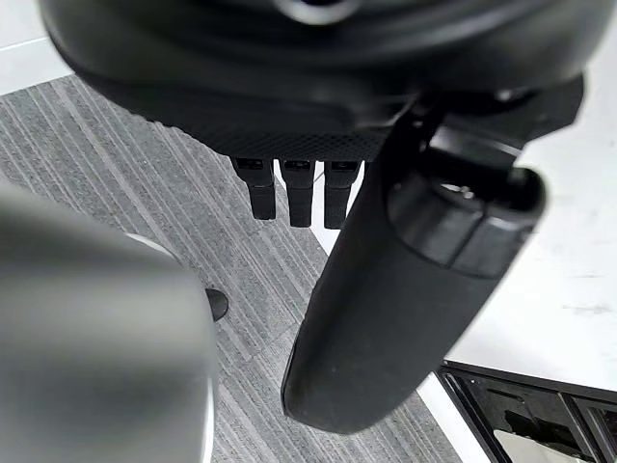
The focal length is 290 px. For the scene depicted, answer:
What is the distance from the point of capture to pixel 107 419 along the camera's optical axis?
0.08 m

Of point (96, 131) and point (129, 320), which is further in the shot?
point (96, 131)

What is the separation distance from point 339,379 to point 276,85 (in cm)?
5.2

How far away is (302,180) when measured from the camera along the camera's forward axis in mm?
138

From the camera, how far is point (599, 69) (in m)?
0.20

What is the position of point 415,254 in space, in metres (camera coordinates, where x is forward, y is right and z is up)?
(0.040, 0.013, -0.001)

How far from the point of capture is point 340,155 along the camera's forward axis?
0.278ft

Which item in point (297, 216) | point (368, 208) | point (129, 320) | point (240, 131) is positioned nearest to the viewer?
point (368, 208)

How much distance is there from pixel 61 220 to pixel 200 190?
0.54m

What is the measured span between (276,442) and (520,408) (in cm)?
43.8

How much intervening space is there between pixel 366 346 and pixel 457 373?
590 millimetres

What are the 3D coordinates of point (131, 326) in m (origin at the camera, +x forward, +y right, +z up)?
(0.091, -0.061, -0.026)

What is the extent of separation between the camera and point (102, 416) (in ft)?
0.25

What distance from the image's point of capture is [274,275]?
0.62 meters

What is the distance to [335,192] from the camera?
5.68 inches

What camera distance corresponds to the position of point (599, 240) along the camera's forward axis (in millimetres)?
252

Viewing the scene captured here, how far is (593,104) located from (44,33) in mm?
729

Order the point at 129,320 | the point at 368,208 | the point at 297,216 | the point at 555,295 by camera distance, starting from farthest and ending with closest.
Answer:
the point at 555,295 → the point at 297,216 → the point at 129,320 → the point at 368,208

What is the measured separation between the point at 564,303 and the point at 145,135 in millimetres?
735

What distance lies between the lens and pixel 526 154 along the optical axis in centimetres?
26.0

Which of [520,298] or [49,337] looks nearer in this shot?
[49,337]

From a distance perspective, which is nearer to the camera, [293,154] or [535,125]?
[535,125]

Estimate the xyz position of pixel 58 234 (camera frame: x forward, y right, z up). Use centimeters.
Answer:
(9.2, -8.5, 0.4)
